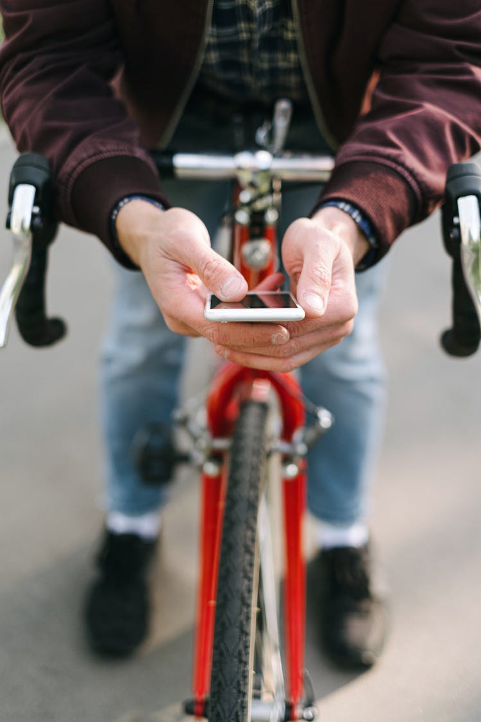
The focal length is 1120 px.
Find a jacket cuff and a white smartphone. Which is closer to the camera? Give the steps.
Jacket cuff: at (109, 192), depth ≈ 98.7 cm
White smartphone: at (255, 307), depth ≈ 85.9 cm
Comparison: 85.9 < 98.7
Answer: white smartphone
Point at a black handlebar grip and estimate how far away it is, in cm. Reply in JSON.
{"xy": [39, 258], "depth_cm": 103.0}
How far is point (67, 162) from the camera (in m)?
1.002
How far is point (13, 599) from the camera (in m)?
1.420
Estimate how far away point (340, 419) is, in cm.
132.2
